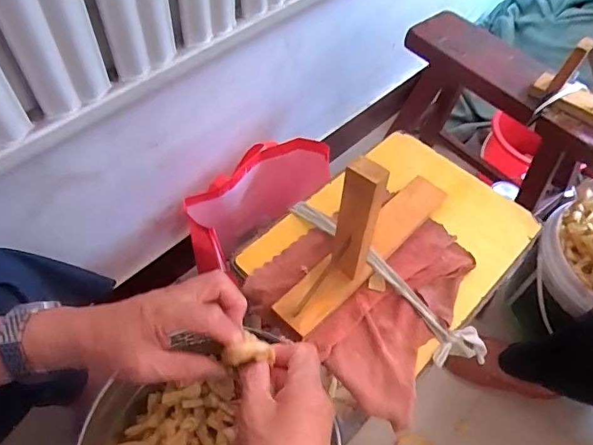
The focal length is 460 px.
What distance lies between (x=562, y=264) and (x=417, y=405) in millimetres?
458

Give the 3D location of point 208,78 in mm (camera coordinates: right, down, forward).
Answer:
(-128, -208, 658)

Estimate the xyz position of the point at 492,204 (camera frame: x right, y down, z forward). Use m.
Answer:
(0.249, -0.023, 0.587)

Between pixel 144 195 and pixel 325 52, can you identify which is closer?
pixel 144 195

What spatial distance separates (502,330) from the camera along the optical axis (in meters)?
0.950

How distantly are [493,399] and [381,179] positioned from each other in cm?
78.4

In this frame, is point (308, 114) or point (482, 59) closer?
point (482, 59)

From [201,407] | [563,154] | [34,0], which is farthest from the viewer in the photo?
[563,154]

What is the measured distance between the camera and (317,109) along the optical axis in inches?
39.87

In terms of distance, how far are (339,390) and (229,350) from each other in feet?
1.863

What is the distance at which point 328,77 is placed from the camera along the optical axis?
96.5 cm

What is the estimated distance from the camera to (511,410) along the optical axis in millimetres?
942

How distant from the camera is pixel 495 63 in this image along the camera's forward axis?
80.9cm

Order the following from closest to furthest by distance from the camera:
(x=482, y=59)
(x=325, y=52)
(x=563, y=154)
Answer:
(x=563, y=154) → (x=482, y=59) → (x=325, y=52)

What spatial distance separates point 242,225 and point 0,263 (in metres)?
0.491

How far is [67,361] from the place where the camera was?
350 millimetres

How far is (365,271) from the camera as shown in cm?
50.1

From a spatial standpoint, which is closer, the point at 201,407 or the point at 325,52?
the point at 201,407

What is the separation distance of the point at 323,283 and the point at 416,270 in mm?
116

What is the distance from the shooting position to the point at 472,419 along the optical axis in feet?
3.204

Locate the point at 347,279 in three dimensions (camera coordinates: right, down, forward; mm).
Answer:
(55, 61, 489)

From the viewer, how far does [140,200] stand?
742mm

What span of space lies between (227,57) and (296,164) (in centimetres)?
26.9
